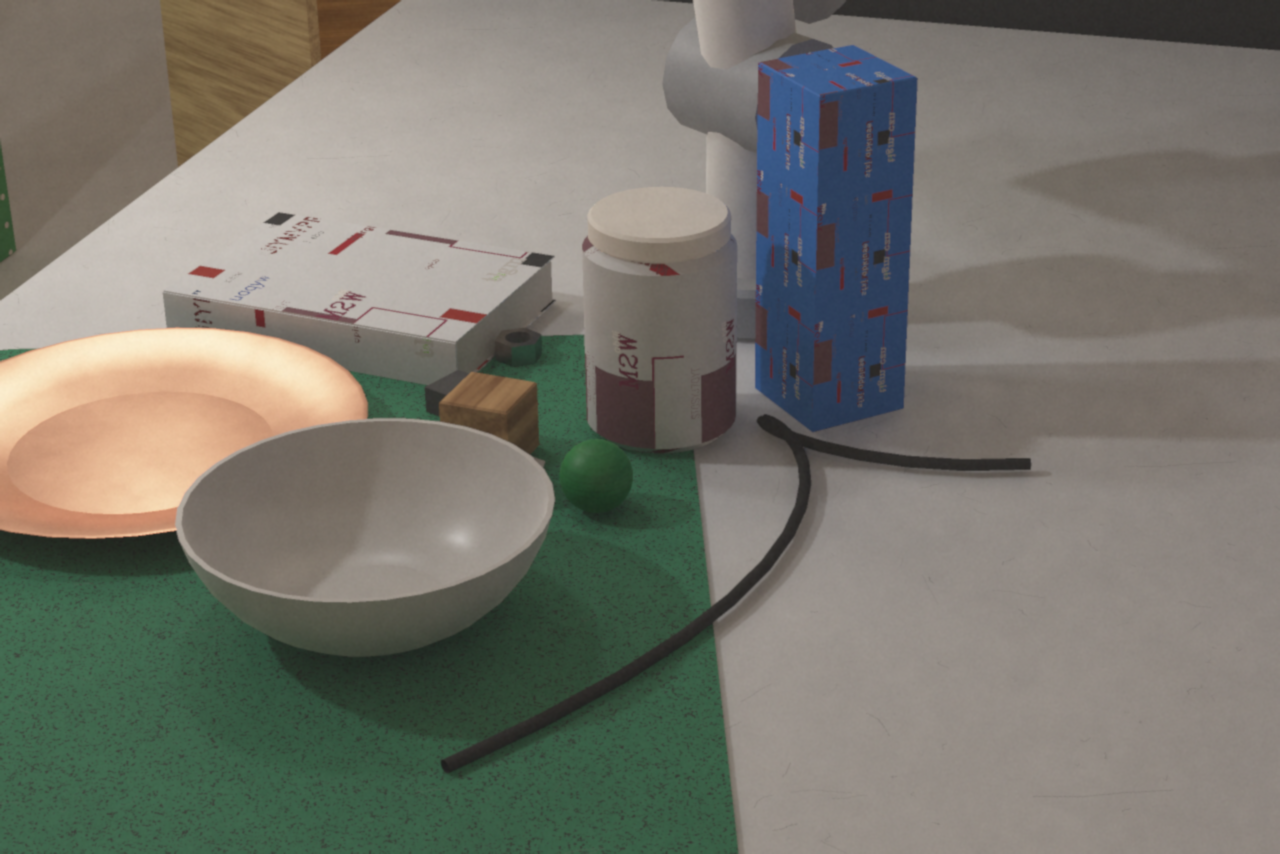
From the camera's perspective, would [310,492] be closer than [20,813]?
No

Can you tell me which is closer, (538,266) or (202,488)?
(202,488)

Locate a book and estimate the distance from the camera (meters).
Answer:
(366, 295), 1.470 meters

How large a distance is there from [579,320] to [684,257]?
23.4cm

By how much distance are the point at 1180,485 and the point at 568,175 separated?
1.964 ft

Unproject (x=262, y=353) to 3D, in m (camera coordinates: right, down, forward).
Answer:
(-0.228, -0.044, 1.433)

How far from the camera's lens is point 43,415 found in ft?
4.554

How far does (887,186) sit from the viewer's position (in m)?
1.325

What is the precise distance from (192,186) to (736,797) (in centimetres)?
84.2

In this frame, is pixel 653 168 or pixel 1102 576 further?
pixel 653 168

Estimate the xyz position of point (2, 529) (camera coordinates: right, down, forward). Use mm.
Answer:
(-333, 53, 1236)

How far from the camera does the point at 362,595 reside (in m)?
1.205

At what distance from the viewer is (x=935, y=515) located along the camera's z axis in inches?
50.55

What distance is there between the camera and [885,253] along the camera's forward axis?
1.343 m

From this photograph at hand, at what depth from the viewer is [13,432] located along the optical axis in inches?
53.85

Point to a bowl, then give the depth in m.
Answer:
(366, 532), 1.246 m

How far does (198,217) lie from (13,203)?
1770mm

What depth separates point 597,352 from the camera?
4.368 ft

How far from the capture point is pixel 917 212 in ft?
5.480
